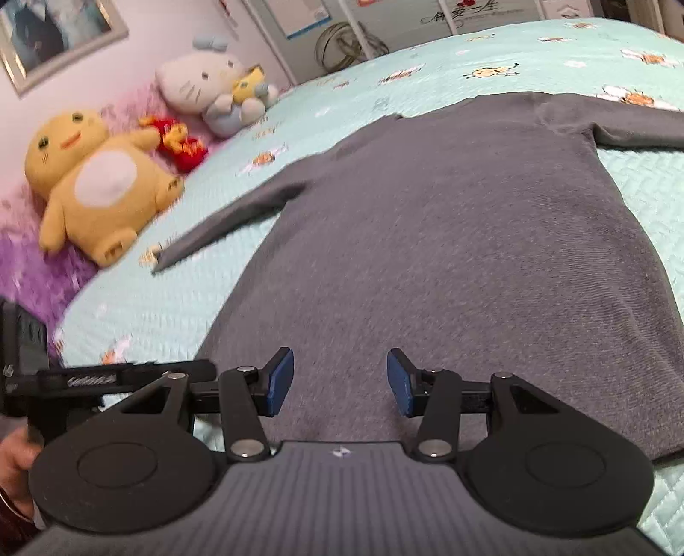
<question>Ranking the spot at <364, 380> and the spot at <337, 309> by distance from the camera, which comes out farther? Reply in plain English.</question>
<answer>Measured from the camera, the farther of the spot at <364, 380> and the spot at <337, 309> is the spot at <337, 309>.</answer>
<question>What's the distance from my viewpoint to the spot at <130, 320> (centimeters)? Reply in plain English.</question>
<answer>The range from the camera to the spot at <130, 320> is 48.1 cm.</answer>
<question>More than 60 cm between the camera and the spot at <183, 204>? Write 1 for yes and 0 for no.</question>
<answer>1</answer>
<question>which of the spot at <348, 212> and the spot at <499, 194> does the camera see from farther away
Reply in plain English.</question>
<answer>In terms of distance to the camera, between the spot at <348, 212> and the spot at <499, 194> the larger belongs to the spot at <348, 212>.</answer>
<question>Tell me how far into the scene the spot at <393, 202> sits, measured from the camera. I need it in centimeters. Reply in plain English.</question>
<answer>The spot at <393, 202> is at a depth of 34.4 cm.</answer>
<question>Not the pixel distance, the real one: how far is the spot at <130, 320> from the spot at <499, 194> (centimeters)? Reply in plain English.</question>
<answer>Measured point to point, the spot at <130, 320> and the spot at <499, 194> are 59.7 cm apart.</answer>
